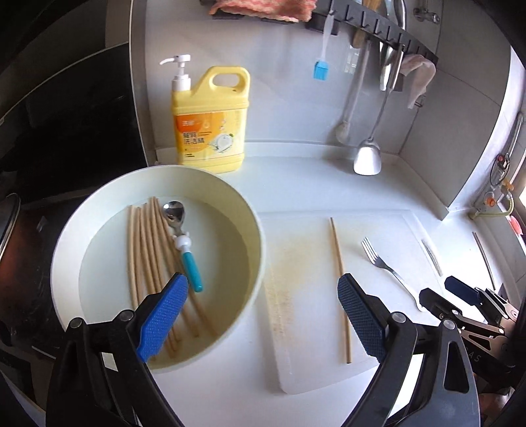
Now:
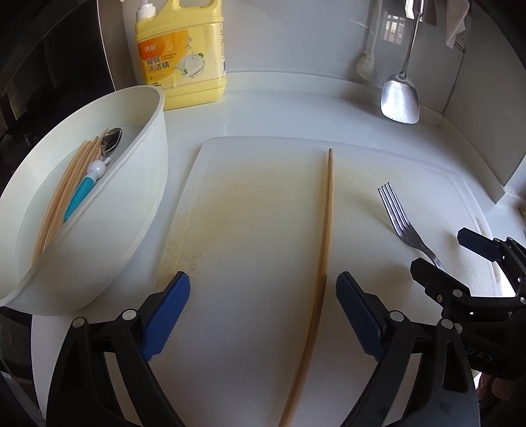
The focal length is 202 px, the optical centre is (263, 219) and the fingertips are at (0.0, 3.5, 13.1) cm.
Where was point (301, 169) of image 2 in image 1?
[318, 234]
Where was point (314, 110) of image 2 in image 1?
[309, 178]
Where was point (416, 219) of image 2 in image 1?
[382, 252]
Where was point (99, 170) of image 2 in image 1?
[189, 244]
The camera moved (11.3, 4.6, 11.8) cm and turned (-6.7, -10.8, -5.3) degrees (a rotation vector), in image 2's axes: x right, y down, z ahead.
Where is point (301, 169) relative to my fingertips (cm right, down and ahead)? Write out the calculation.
Same point in image 1: (318, 234)
Lens distortion: small
Without the rotation = (318, 234) rotated by (6.7, 10.8, 5.3) degrees = (361, 218)
Disparity in x = 361 - 301 = 60 px
Pixels from centre = 361 - 263 = 98 px
Depth = (focal length × move right - pixels from centre × move ahead) / disparity = (202 × 11.3 - 98 × 11.8) / 60 = (2282.6 - 1156.4) / 60 = 1126.2 / 60 = 18.8 cm
Right of the camera ≈ 3.7 cm
Down from the camera ≈ -4.8 cm
Offset = (right, down, depth) - fingertips = (3.7, -4.8, 18.8) - (0.0, 3.5, 13.1) = (3.7, -8.3, 5.7) cm
Would the fingertips close on that exact spot? no
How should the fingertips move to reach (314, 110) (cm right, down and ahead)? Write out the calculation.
Same point in image 1: (309, 178)
Lens distortion: too large to triangulate
Estimated depth ≈ 27.8 cm
Right of the camera ≈ 8.1 cm
Down from the camera ≈ -17.3 cm
Offset = (right, down, depth) - fingertips = (8.1, -17.3, 27.8) - (0.0, 3.5, 13.1) = (8.1, -20.8, 14.7) cm
Would the fingertips close on that exact spot? no
